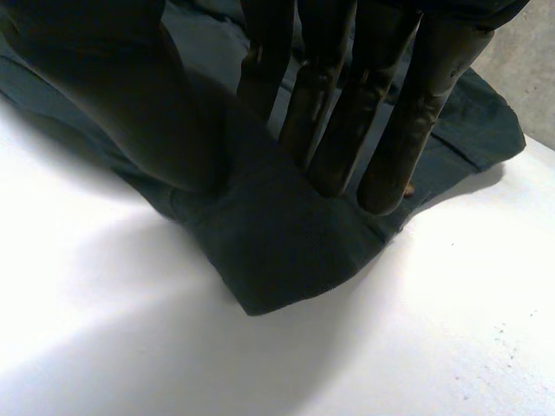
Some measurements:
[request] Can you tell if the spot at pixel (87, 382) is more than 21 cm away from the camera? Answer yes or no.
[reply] No.
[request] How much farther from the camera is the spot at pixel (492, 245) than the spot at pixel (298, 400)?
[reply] It's 10.6 cm deeper.
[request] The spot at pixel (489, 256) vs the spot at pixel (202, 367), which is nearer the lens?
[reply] The spot at pixel (202, 367), by the look of it.
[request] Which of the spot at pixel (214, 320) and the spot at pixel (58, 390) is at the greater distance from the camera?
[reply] The spot at pixel (214, 320) is further away.
